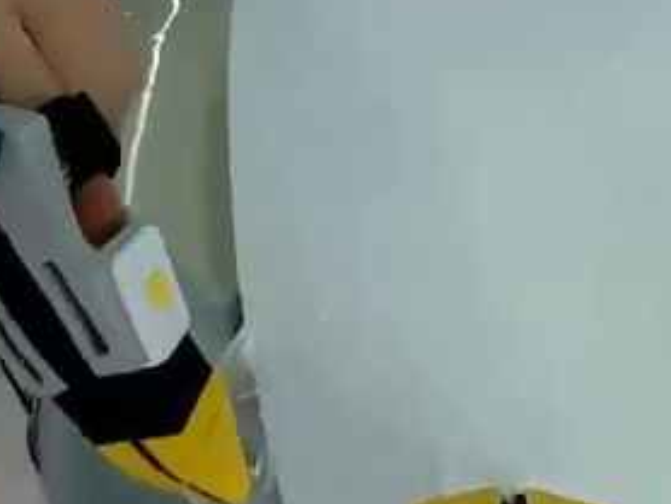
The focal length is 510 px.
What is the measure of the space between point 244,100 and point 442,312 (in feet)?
1.335

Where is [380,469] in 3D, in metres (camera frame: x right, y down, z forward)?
(0.025, 0.163, 0.362)

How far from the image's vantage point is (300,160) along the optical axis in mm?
563

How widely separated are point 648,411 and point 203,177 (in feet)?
6.456

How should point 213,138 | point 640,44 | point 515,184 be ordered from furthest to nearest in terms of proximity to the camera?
point 213,138 > point 640,44 > point 515,184

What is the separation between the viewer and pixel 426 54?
2.069 feet

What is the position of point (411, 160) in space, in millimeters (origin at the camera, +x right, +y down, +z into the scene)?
(78, -96, 525)

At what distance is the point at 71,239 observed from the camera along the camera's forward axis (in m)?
0.097

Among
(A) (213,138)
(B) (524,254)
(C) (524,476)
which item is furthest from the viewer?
(A) (213,138)

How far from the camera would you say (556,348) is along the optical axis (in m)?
0.375

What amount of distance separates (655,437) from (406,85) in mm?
477

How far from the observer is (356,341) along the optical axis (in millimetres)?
425

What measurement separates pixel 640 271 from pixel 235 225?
0.402 metres

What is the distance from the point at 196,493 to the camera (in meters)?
0.145

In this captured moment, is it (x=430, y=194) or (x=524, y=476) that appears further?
(x=430, y=194)

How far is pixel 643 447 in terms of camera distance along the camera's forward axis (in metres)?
0.311

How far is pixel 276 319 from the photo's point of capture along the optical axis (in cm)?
45.7

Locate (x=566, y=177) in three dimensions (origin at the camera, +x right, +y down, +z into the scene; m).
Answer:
(0.228, -0.076, 0.468)

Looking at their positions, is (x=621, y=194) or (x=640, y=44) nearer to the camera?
(x=621, y=194)

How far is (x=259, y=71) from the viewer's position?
2.259ft

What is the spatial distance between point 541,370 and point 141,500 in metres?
0.323

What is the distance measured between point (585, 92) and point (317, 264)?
370 millimetres

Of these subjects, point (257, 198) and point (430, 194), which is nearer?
point (430, 194)
